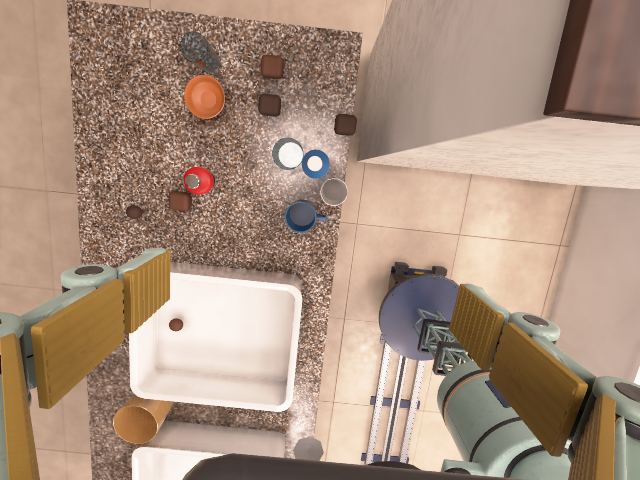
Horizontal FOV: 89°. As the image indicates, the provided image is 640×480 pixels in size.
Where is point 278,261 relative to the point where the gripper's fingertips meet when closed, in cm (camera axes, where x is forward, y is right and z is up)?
(84.6, -13.0, -3.8)

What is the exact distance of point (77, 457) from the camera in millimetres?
2270

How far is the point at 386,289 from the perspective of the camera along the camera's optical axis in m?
1.984

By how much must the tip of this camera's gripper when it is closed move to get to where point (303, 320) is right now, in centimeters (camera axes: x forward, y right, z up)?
(88.8, -5.2, -23.8)

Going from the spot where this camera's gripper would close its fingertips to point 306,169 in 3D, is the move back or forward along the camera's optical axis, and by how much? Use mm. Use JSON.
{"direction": "forward", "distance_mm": 596}

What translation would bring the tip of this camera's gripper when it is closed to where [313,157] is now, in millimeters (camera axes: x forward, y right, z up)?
(533, -12, 217)

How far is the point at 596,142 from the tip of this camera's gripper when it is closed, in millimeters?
370

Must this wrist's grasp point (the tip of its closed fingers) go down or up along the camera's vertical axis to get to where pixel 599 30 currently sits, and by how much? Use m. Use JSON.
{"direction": "up", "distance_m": 0.176}

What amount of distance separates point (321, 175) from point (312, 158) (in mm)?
84

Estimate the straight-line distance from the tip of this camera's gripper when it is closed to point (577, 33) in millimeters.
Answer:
259

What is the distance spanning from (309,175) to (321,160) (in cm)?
8.5

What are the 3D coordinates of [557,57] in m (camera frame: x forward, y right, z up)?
(0.250, 0.182, 0.140)

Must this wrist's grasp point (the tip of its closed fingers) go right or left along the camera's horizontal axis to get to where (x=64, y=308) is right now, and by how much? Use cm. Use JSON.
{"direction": "left", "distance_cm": 9.0}

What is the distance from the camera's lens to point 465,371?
3.577 ft

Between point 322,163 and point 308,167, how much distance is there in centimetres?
5.1

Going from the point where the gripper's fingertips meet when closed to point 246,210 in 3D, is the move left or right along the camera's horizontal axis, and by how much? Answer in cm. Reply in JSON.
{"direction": "left", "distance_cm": 22.5}

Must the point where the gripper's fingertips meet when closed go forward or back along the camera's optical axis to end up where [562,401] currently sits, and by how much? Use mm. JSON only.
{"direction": "back", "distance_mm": 84}

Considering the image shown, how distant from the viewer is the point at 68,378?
121 millimetres

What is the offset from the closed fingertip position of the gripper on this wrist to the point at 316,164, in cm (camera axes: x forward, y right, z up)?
(53.6, -0.5, 20.2)

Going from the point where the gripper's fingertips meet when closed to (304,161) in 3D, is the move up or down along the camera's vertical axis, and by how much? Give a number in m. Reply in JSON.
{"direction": "up", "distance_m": 0.224}
